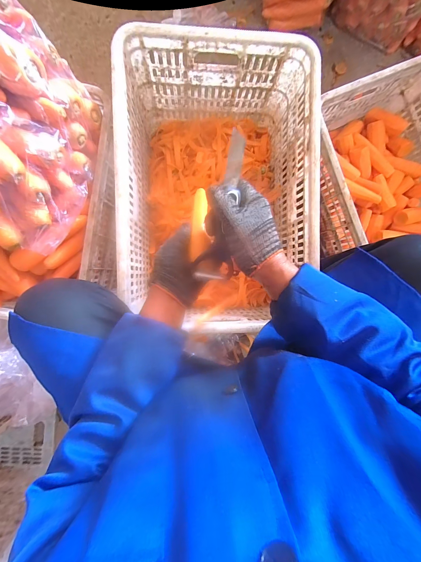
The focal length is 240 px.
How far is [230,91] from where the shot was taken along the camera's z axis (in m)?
0.621

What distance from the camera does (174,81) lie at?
1.934 ft

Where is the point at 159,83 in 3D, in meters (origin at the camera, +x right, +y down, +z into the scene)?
(-0.126, -0.490, 0.595)

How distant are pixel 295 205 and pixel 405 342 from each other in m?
0.393

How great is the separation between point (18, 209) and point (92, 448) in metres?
0.423

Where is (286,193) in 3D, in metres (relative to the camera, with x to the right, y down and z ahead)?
(0.201, -0.232, 0.636)

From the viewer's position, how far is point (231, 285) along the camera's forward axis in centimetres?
68.7

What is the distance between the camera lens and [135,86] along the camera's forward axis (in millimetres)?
575

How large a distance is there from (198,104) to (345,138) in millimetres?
429

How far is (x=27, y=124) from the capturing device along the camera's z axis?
15.12 inches

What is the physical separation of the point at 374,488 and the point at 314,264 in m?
0.423

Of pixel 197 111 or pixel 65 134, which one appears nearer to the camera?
pixel 65 134

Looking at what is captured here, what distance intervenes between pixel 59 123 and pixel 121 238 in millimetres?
209

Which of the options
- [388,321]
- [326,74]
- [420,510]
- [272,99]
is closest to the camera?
[420,510]

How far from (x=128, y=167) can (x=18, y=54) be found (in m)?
0.214

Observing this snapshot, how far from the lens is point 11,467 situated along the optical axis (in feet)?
2.599

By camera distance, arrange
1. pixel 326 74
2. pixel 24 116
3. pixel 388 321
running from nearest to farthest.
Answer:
1. pixel 388 321
2. pixel 24 116
3. pixel 326 74

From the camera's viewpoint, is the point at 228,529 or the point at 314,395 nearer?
the point at 228,529

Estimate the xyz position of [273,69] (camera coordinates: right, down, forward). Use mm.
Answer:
(146, -491, 559)

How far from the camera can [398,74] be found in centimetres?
58.1

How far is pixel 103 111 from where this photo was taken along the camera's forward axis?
50.8 cm

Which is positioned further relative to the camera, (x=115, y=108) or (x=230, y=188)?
(x=115, y=108)

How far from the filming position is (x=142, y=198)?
0.660 m
